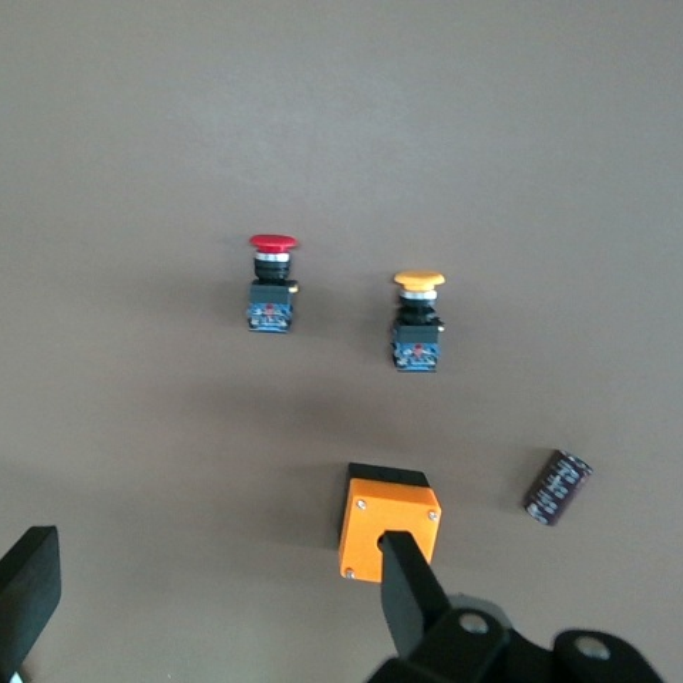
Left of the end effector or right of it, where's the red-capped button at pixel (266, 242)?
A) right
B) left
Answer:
A) right
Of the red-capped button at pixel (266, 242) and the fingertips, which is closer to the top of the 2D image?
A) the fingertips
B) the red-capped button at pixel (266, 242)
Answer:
B) the red-capped button at pixel (266, 242)
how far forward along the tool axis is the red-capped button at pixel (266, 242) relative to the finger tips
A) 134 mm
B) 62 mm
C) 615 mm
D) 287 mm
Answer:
D) 287 mm
